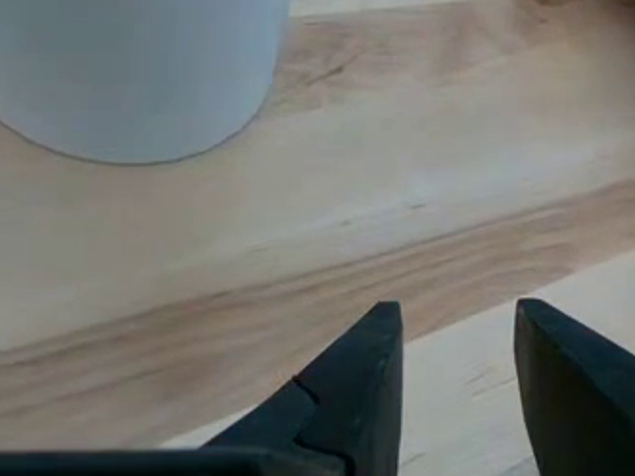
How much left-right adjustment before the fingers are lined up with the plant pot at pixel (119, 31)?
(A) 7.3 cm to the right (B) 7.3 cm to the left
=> (B) 7.3 cm to the left
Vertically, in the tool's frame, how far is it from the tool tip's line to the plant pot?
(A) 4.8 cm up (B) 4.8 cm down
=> (A) 4.8 cm up
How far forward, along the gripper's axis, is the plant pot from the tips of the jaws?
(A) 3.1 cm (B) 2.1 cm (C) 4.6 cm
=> (C) 4.6 cm
